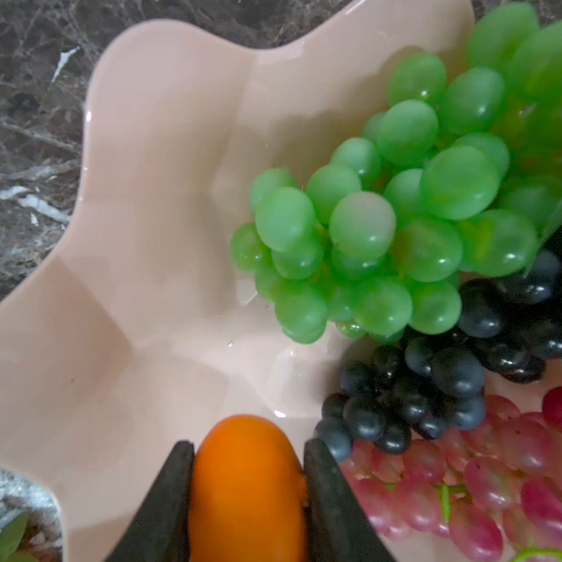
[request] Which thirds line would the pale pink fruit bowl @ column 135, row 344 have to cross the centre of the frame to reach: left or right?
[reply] Right.
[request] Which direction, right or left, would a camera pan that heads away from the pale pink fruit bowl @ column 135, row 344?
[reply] Right.
